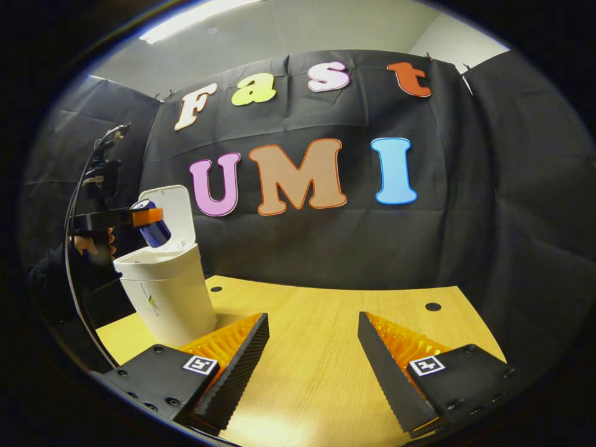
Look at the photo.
The nearer to the camera, of the spot at pixel (317, 393) and the bin at (171, 292), is the spot at pixel (317, 393).
Of the bare wooden tabletop at (316, 323) and the spot at pixel (255, 303), the more distant from the viewpoint is the spot at pixel (255, 303).
Looking at the spot at pixel (350, 169) and the spot at pixel (148, 308), the one further back is the spot at pixel (350, 169).
